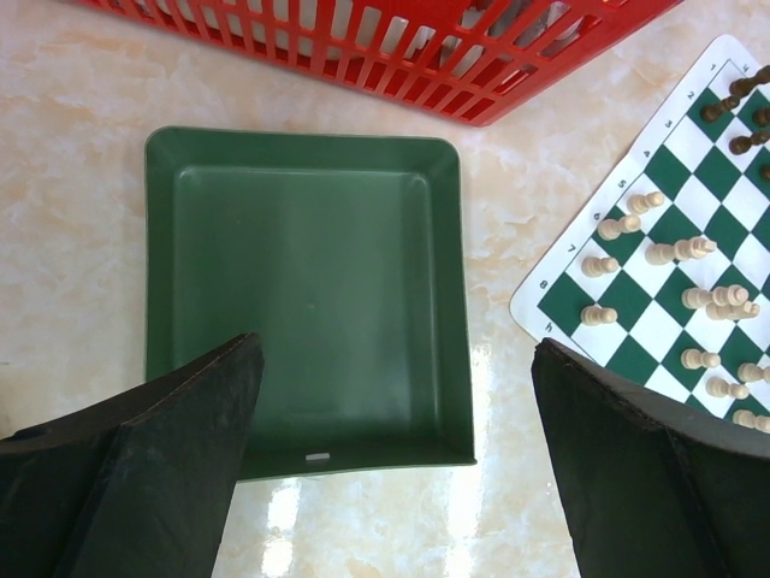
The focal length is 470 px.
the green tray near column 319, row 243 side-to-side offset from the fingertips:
Left: 5.3 cm.
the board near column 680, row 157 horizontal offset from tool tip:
Right: 24.2 cm.
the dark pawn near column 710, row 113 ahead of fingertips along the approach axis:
29.3 cm.
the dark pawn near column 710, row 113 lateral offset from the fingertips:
Right: 27.0 cm.
